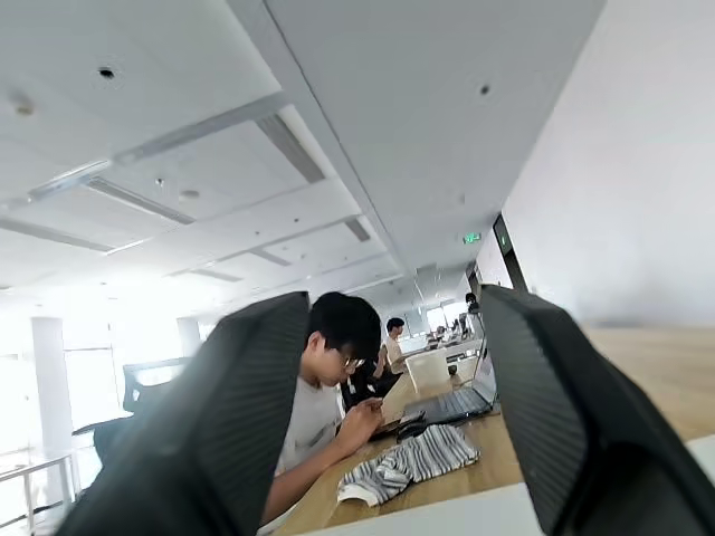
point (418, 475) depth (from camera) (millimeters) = 559
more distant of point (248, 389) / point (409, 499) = point (409, 499)
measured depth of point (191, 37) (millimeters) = 1165
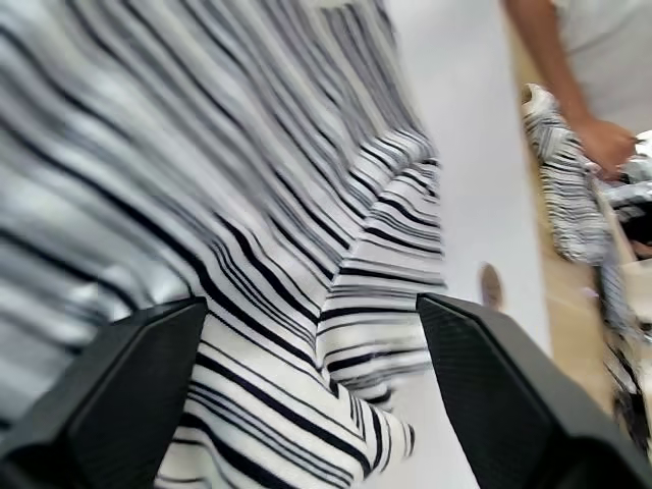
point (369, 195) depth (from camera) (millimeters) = 153
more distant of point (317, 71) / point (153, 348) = point (317, 71)
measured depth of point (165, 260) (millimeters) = 89
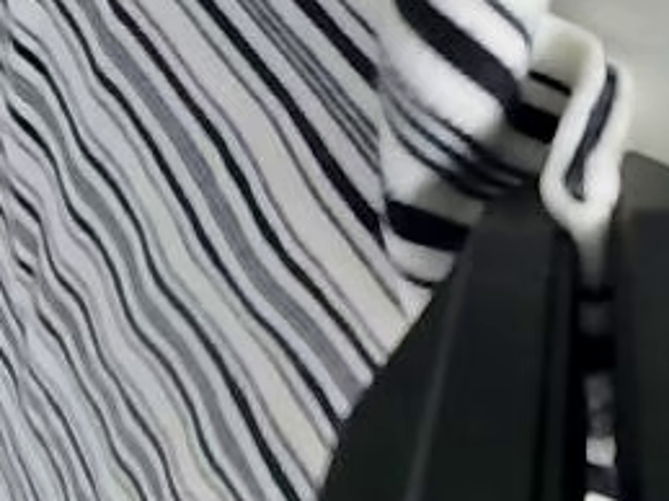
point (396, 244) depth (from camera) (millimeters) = 101
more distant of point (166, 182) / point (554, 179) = point (166, 182)
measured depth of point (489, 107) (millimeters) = 84
